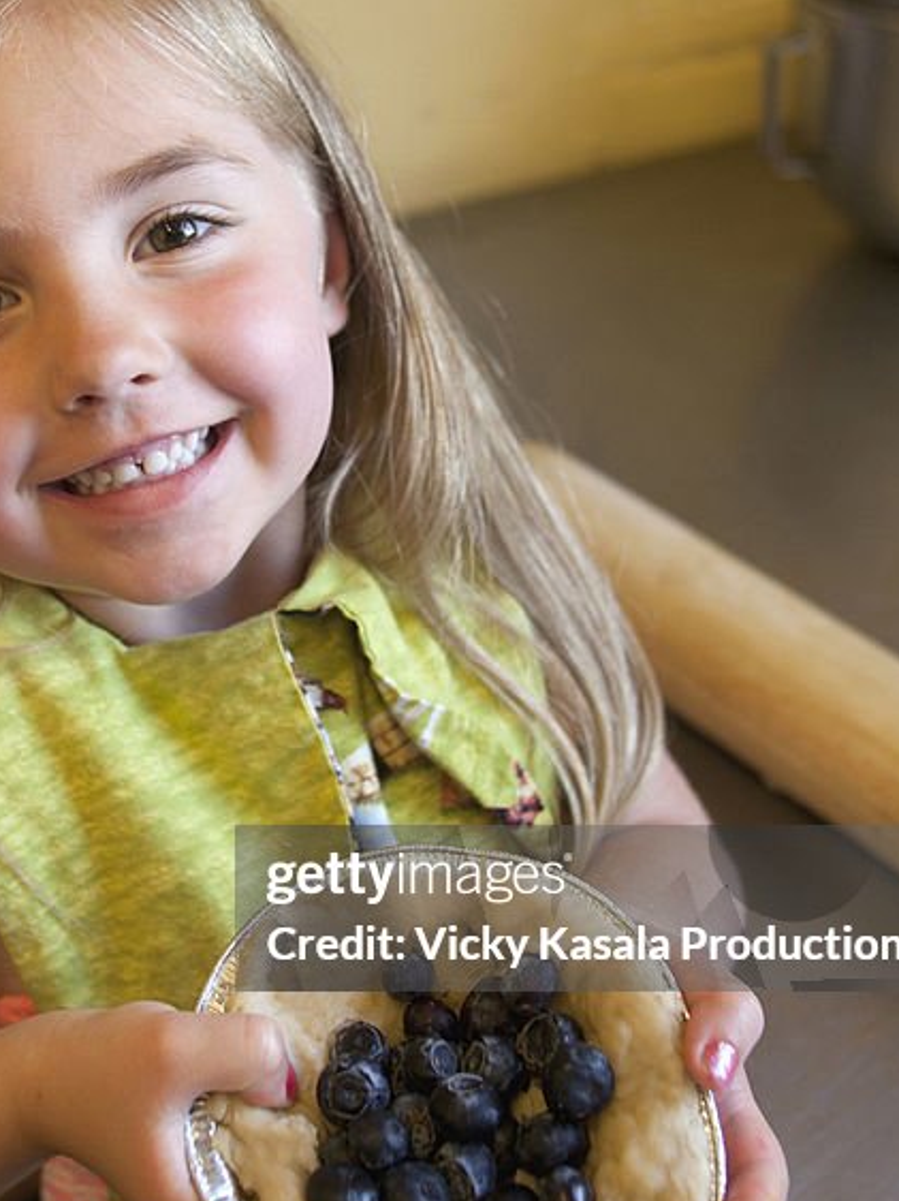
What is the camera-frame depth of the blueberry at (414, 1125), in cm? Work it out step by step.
Opposite edges: (404, 1092), (430, 1156)
Real size across the line of sight ≈ 2.3 cm
Size in pixels = sqrt((430 - 404)^2 + (1156 - 1092)^2) = 69 px
Focal length ≈ 1730 px
Depth = focal length * real size / size in pixels = 1730 * 2.3 / 69 = 57.7 cm
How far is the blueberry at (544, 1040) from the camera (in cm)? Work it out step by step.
Opposite edges: (524, 1067), (573, 1019)
Real size across the line of sight ≈ 2.3 cm
Size in pixels = sqrt((573 - 524)^2 + (1067 - 1019)^2) = 69 px
Depth = focal length * real size / size in pixels = 1730 * 2.3 / 69 = 57.7 cm
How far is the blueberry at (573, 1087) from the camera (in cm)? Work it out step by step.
Opposite edges: (581, 1042), (581, 1122)
Real size across the line of sight ≈ 2.6 cm
Size in pixels = 1122 - 1042 = 80 px
Depth = focal length * real size / size in pixels = 1730 * 2.6 / 80 = 56.2 cm
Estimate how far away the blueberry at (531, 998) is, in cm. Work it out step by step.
Opposite edges: (530, 957), (529, 1022)
Real size across the line of sight ≈ 2.2 cm
Size in pixels = sqrt((530 - 529)^2 + (1022 - 957)^2) = 65 px
Depth = focal length * real size / size in pixels = 1730 * 2.2 / 65 = 58.6 cm
